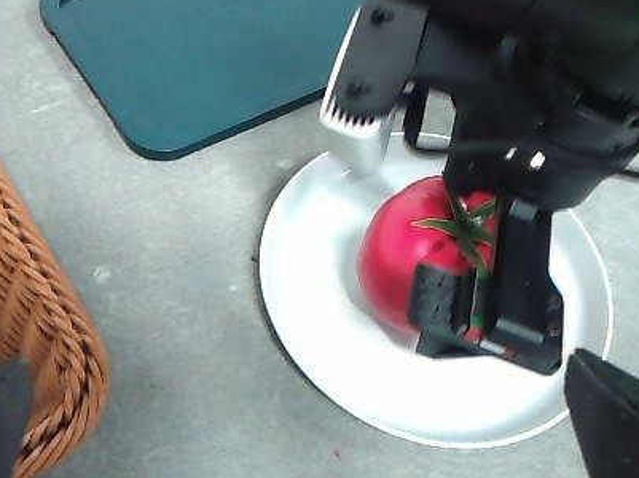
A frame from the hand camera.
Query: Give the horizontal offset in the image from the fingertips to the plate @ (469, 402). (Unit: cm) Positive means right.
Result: 8.0
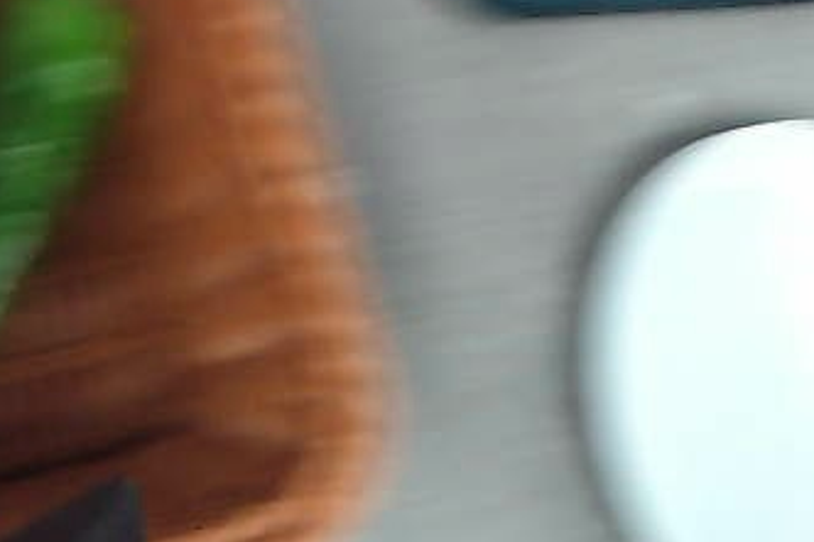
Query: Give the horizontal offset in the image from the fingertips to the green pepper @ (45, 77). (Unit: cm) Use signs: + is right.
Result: -11.5
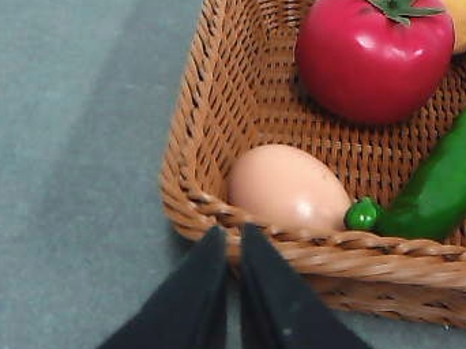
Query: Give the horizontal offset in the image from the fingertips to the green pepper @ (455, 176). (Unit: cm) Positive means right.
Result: 9.6
